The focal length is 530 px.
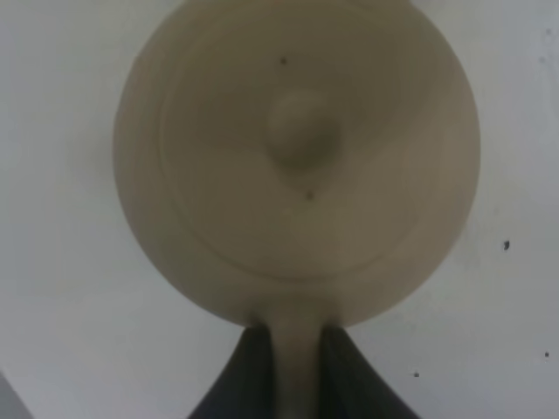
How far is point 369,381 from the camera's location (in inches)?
3.72

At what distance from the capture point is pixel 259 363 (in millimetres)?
100

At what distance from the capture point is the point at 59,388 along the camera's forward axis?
0.945 ft

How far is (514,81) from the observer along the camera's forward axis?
0.701 feet

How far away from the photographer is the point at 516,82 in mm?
214

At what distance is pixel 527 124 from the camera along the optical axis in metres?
0.22
